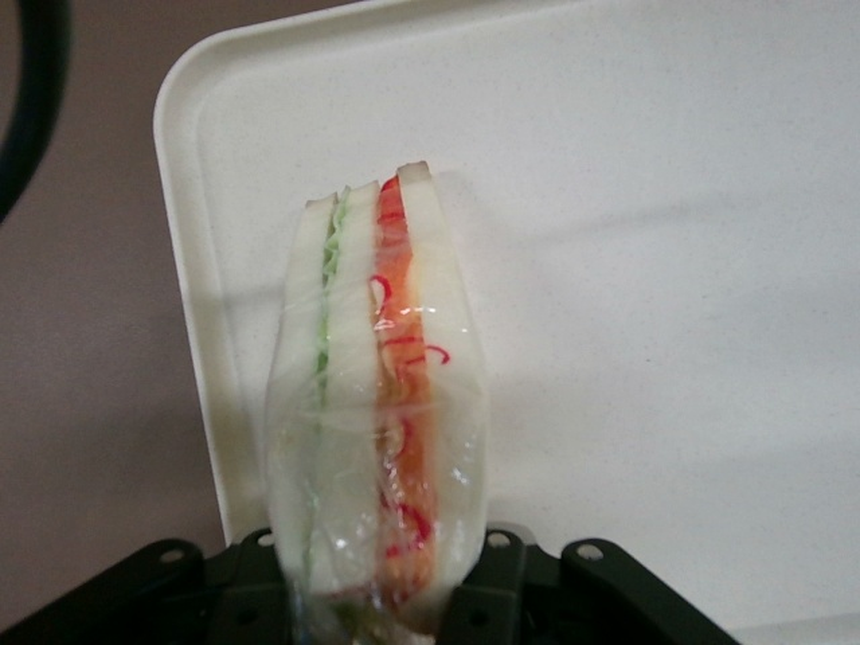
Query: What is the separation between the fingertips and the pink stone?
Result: I don't see the pink stone anywhere in the frame.
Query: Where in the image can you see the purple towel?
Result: No purple towel in view, so I can't say.
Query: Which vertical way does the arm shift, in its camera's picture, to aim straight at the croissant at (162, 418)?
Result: I can't spot any croissant.
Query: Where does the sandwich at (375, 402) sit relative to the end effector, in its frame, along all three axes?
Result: left 0.1 centimetres / up 4.5 centimetres / back 4.5 centimetres
